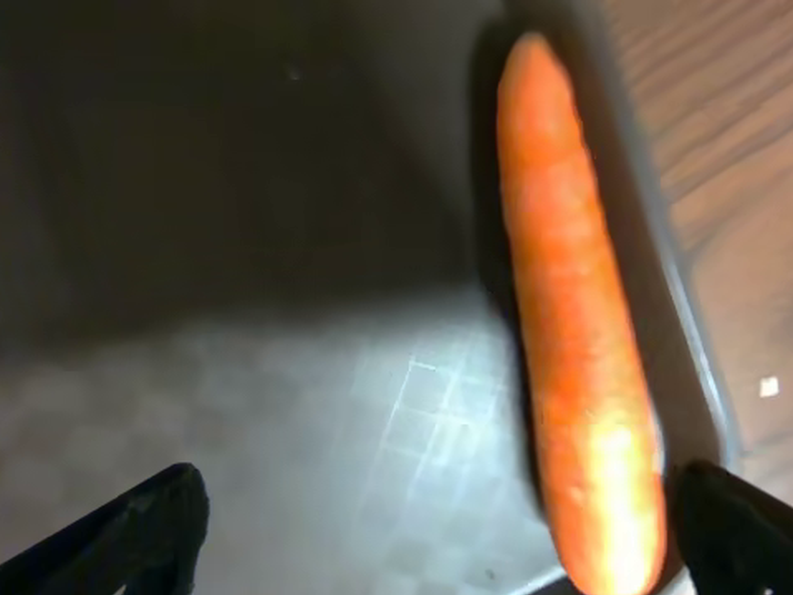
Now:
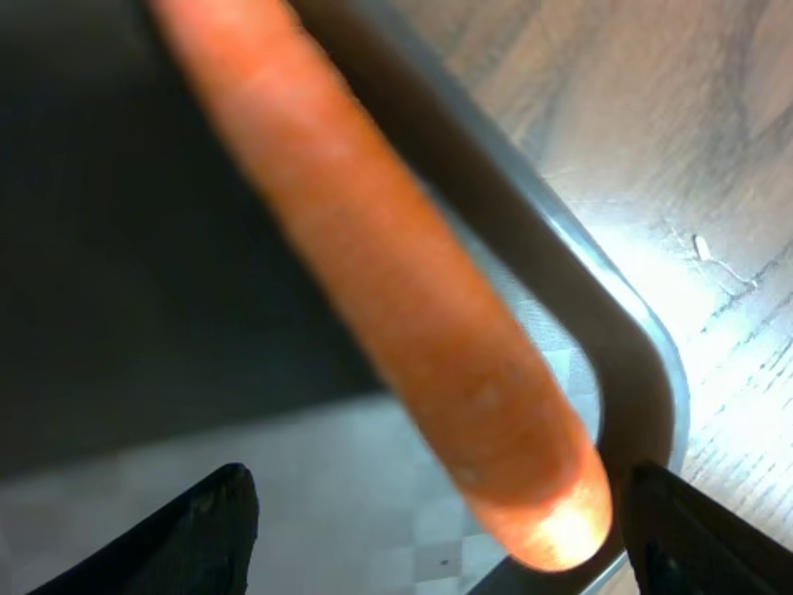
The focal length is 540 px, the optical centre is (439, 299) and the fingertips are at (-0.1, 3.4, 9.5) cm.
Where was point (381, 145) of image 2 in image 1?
[605, 236]
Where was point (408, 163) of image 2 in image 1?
[615, 254]
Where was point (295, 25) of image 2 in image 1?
[586, 145]
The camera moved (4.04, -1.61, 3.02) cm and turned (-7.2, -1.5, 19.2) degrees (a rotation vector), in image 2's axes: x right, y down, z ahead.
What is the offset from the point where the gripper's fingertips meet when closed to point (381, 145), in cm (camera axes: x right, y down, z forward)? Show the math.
Match in image 1: (605, 236)
Lens distortion: small
Without the rotation = (605, 236) rotated by (7.2, 1.5, -19.2) degrees = (583, 110)
Parallax in x = 583 - 381 = 202 px
Pixels from centre = 583 - 439 = 144 px
Depth = (focal length × move right - pixels from centre × move ahead) / parallax = (540 × 4.04 - 144 × 3.02) / 202 = (2181.6 - 434.88) / 202 = 1746.72 / 202 = 8.6 cm
Right of the camera = (x - centre x) × depth / focal length = (381 - 439) × 8.6 / 540 = -0.9 cm
Down from the camera = (y - centre y) × depth / focal length = (145 - 299) × 8.6 / 540 = -2.5 cm
Offset = (right, down, depth) - fingertips = (-0.9, -2.5, 8.6) - (-0.1, 3.4, 9.5) = (-0.8, -5.9, -0.9) cm
Is that point where the fingertips would close? no
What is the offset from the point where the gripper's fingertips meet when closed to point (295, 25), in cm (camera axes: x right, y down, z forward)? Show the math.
Match in image 1: (586, 145)
Lens distortion: small
Without the rotation = (586, 145) rotated by (7.2, 1.5, -19.2) degrees = (535, 23)
Parallax in x = 535 - 295 = 240 px
Pixels from centre = 535 - 439 = 96 px
Depth = (focal length × move right - pixels from centre × move ahead) / parallax = (540 × 4.04 - 96 × 3.02) / 240 = (2181.6 - 289.92) / 240 = 1891.68 / 240 = 7.9 cm
Right of the camera = (x - centre x) × depth / focal length = (295 - 439) × 7.9 / 540 = -2.1 cm
Down from the camera = (y - centre y) × depth / focal length = (25 - 299) × 7.9 / 540 = -4.0 cm
Offset = (right, down, depth) - fingertips = (-2.1, -4.0, 7.9) - (-0.1, 3.4, 9.5) = (-2.0, -7.4, -1.6) cm
Is that point where the fingertips would close? no
